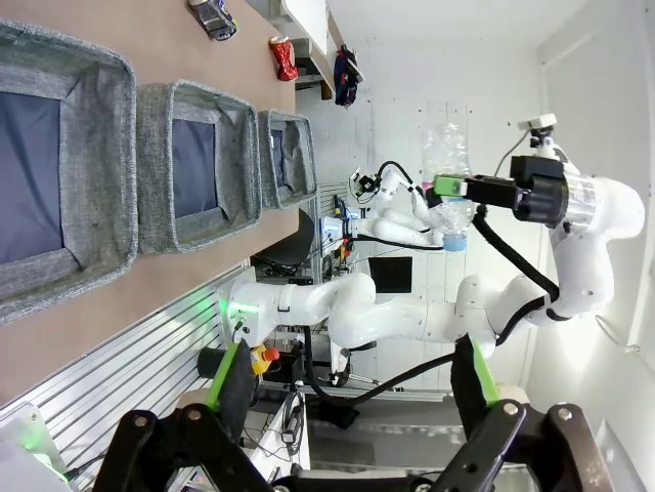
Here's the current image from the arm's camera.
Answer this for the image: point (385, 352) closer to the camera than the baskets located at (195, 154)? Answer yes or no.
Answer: no
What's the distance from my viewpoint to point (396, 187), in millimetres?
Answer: about 1977 mm
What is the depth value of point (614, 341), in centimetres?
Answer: about 176.2 cm
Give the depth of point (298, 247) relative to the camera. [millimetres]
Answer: about 1707 mm
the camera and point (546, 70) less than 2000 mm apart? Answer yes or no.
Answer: no
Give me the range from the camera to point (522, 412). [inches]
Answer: about 3.5 in
